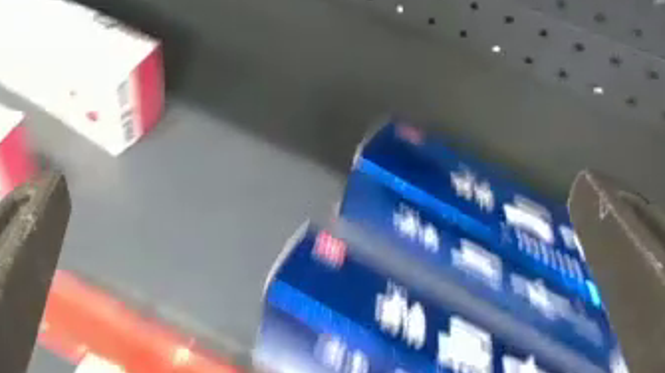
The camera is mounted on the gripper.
Operator: depth of the blue boxes located at (467, 334)
Use a full sentence.
Robot: From the viewpoint of this photo, the blue boxes located at (467, 334) are 29.0 cm away.
Operator: Distance of the white boxes located at (20, 26) from the lens? Use a full sentence.
Robot: The white boxes located at (20, 26) appear at a camera distance of 36.8 cm.
Operator: Tell me the distance from the camera to pixel (475, 16). Tell me briefly.
Robot: Pixel (475, 16) has a depth from the camera of 49.0 cm.
Operator: is pixel (112, 201) closer than 70 cm to the camera
Yes or no?
Robot: Yes
Operator: distance camera pixel (473, 245)
Use a full sentence.
Robot: As far as I can tell, pixel (473, 245) is 33.9 cm from the camera.
